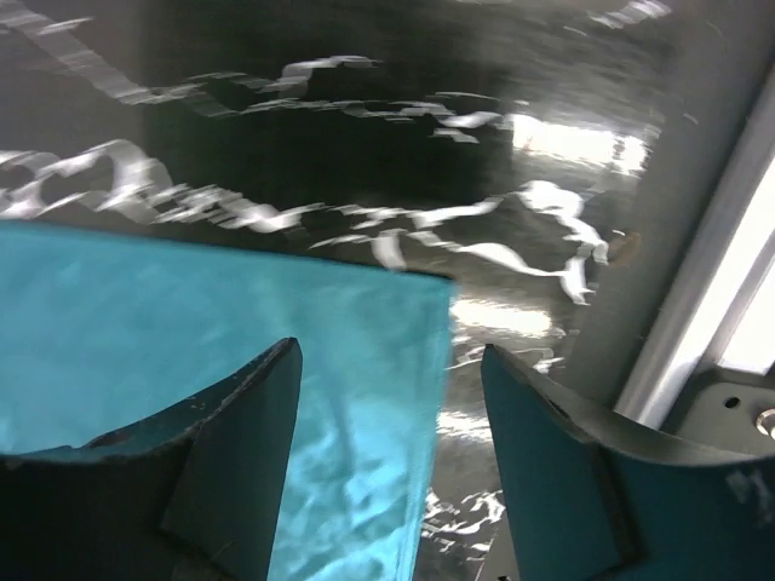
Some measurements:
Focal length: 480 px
(1) Is 6 cm more than the distance from the fingertips to the cloth at (160, 317)? (yes/no)
Solution: no
